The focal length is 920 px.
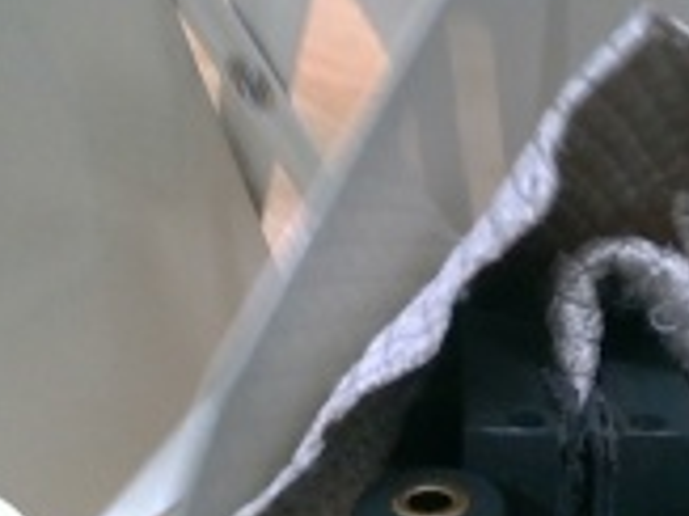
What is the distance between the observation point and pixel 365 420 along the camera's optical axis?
0.087 m

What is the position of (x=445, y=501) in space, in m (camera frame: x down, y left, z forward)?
(0.020, -0.008, 0.072)

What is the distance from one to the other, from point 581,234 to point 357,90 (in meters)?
0.210

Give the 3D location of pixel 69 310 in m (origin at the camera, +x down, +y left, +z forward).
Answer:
(0.010, 0.047, 0.166)

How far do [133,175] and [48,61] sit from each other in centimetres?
2.9

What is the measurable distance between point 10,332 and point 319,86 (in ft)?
0.536

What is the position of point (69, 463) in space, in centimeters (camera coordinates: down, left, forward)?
(4.1, 5.3, 18.6)

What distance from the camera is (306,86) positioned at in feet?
0.986

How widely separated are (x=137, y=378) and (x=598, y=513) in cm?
13.2

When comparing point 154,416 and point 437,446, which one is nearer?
point 437,446

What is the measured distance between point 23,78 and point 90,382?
0.065 meters

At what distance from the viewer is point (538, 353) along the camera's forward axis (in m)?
0.086

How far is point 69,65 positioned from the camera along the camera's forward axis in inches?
5.61

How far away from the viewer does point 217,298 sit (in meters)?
0.204

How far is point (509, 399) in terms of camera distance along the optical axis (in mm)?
79

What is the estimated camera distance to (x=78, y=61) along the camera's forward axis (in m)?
0.144

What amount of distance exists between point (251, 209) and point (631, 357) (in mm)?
123

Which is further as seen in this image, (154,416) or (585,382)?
(154,416)

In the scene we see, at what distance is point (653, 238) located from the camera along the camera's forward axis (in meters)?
0.091

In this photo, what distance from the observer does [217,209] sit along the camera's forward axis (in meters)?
0.188
